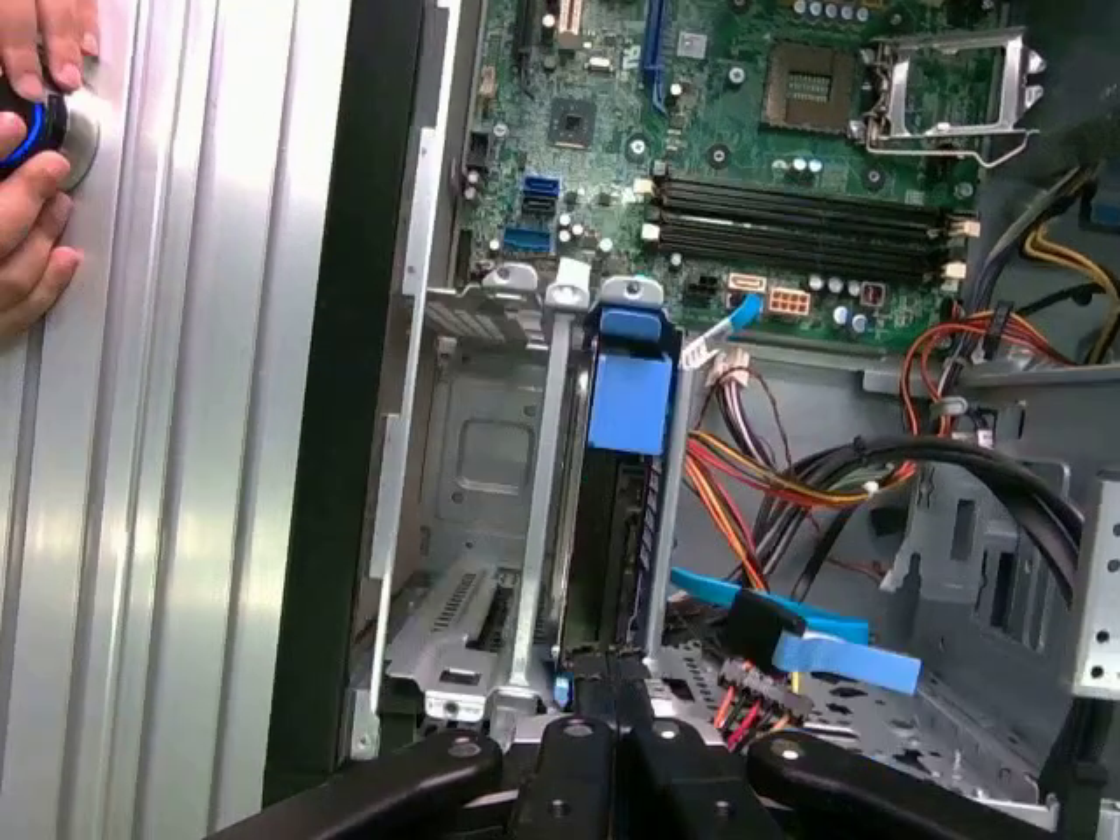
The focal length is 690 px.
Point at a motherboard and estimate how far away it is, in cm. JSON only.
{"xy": [709, 147], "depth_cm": 33.0}
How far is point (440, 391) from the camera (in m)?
0.35
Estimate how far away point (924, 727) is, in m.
0.25
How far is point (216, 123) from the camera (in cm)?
34.9
